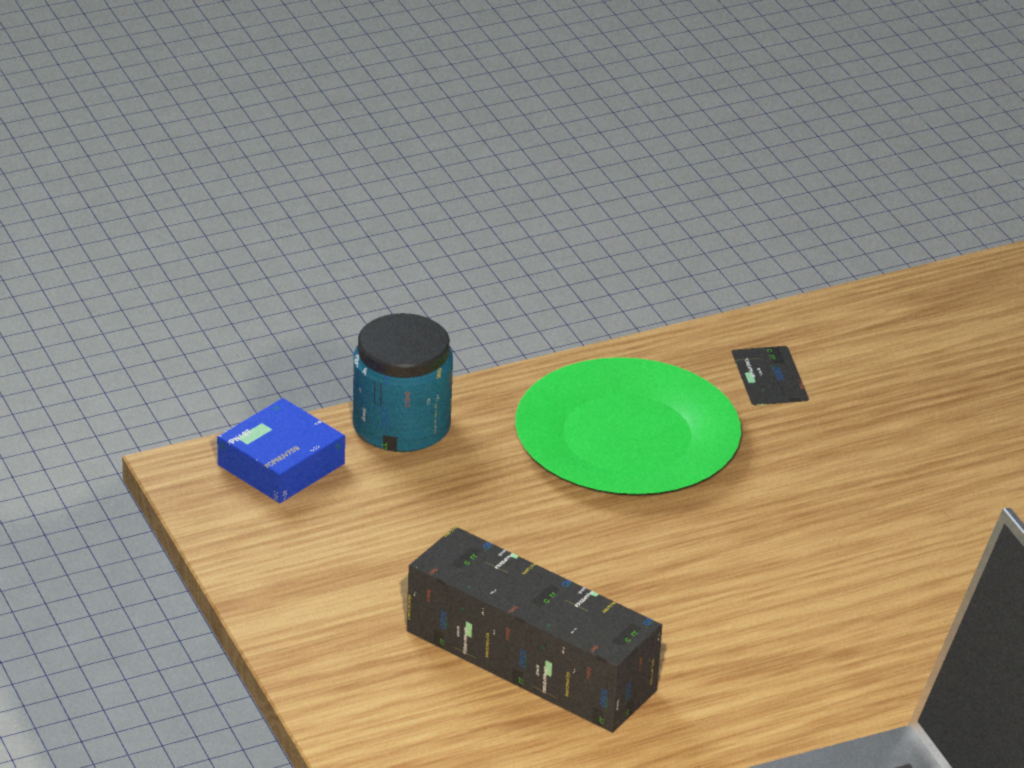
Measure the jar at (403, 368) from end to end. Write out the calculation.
Physical size ≈ 12.2 cm
Endpoints: (403, 313), (403, 451)
Size in the image = 451 − 313 = 138 px
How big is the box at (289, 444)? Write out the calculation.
Physical size ≈ 9.1 cm
Endpoints: (237, 476), (325, 423)
Size in the image = √((325 − 237)² + (476 − 423)²) = 103 px
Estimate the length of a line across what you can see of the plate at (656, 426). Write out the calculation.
Physical size ≈ 20.0 cm
Endpoints: (516, 418), (740, 432)
Size in the image = √((740 − 516)² + (432 − 418)²) = 224 px
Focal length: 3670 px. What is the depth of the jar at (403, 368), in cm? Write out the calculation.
Depth = focal length × physical size / size in the image = 3670 × 12.2 / 138 = 324.4 cm
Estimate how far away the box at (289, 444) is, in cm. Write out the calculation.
Depth = focal length × physical size / size in the image = 3670 × 9.1 / 103 = 324.2 cm
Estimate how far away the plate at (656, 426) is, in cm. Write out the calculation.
Depth = focal length × physical size / size in the image = 3670 × 20.0 / 224 = 327.7 cm
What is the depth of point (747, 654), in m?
3.05
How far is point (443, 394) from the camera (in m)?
3.23
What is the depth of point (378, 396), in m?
3.21
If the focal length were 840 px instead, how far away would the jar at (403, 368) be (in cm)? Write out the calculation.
Depth = focal length × physical size / size in the image = 840 × 12.2 / 138 = 74.3 cm
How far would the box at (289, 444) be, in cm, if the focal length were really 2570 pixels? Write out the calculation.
Depth = focal length × physical size / size in the image = 2570 × 9.1 / 103 = 227.1 cm
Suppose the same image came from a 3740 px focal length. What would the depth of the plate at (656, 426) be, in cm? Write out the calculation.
Depth = focal length × physical size / size in the image = 3740 × 20.0 / 224 = 333.9 cm
